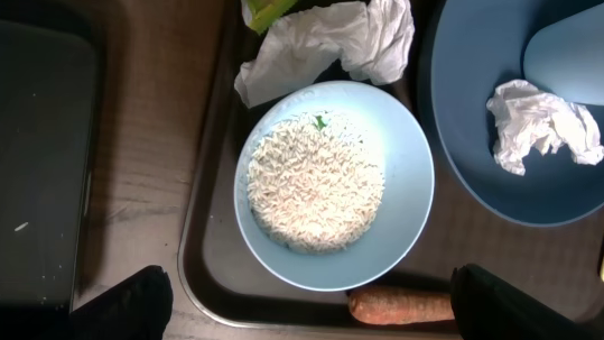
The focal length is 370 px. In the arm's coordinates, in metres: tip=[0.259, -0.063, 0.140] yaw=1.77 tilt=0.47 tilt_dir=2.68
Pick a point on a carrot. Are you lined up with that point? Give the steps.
Carrot: at (381, 305)
Where the gripper would land: (246, 196)
Gap right in the image ~ 0.092 m
Gap up in the image ~ -0.081 m
Image right, in the arm's axes = (cos(yaw), sin(yaw)) = (cos(1.77), sin(1.77)) = (-0.198, 0.980)
Image up, in the arm's axes = (-sin(yaw), cos(yaw)) = (-0.980, -0.198)
Move = gap right * image right + gap up * image up = 0.092 * (-0.198, 0.980) + (-0.081) * (-0.980, -0.198) = (0.061, 0.106) m
Goal = tip + move = (0.259, -0.063) + (0.061, 0.106) = (0.320, 0.043) m
Length of the move = sqrt(0.061**2 + 0.106**2) = 0.122 m
Lined up (within 0.02 m)? 0.122 >= 0.02, so no
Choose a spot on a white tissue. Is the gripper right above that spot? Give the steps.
White tissue: at (544, 121)
Where the gripper would land: (246, 196)
Gap right in the image ~ 0.207 m
Gap up in the image ~ 0.045 m
Image right, in the arm's axes = (cos(yaw), sin(yaw)) = (cos(1.77), sin(1.77)) = (-0.198, 0.980)
Image up, in the arm's axes = (-sin(yaw), cos(yaw)) = (-0.980, -0.198)
Move = gap right * image right + gap up * image up = 0.207 * (-0.198, 0.980) + 0.045 * (-0.980, -0.198) = (-0.085, 0.194) m
Goal = tip + move = (0.259, -0.063) + (-0.085, 0.194) = (0.174, 0.131) m
Length of the move = sqrt((-0.085)**2 + 0.194**2) = 0.212 m
Lined up (within 0.02 m)? 0.212 >= 0.02, so no
